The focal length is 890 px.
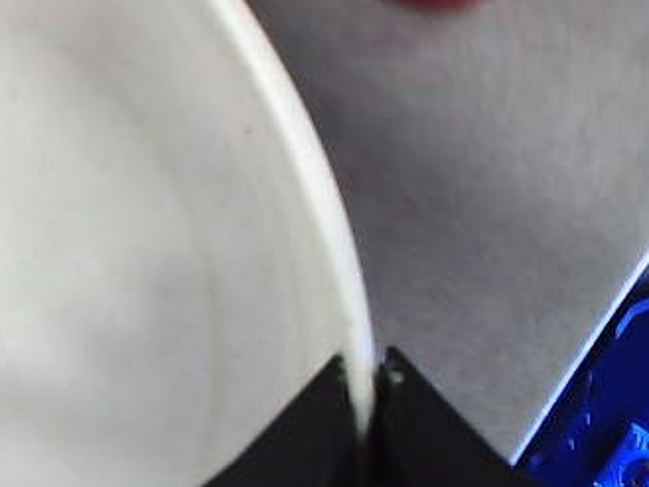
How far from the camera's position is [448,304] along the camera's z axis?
1.095 feet

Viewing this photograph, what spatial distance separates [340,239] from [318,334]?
33mm

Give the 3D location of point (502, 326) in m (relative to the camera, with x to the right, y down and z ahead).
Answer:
(0.065, 0.031, 0.329)

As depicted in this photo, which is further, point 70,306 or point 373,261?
point 373,261

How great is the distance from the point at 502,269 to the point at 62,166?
7.80 inches

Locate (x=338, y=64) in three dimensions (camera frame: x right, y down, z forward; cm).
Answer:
(0.6, -7.2, 35.7)

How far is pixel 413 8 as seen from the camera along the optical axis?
354 millimetres

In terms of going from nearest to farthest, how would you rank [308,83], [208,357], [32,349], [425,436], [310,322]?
[425,436]
[310,322]
[208,357]
[32,349]
[308,83]

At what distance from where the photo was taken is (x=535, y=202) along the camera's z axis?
1.095 ft

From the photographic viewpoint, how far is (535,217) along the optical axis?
1.092 ft

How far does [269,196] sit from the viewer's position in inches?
5.74

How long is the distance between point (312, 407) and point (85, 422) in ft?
0.29

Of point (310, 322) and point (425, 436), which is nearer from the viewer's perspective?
point (425, 436)

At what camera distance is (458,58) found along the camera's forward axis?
34.8cm

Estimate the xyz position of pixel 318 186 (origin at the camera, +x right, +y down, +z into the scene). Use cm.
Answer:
(-0.1, -0.7, 11.5)

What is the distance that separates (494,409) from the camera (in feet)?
1.06

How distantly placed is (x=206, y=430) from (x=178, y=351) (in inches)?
0.61

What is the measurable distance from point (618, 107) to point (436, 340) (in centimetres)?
11.2

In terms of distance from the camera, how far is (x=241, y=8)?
0.12 meters

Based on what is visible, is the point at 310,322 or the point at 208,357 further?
the point at 208,357

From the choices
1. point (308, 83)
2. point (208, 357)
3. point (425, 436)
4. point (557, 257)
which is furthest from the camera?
point (308, 83)

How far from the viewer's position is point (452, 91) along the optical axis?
13.63 inches
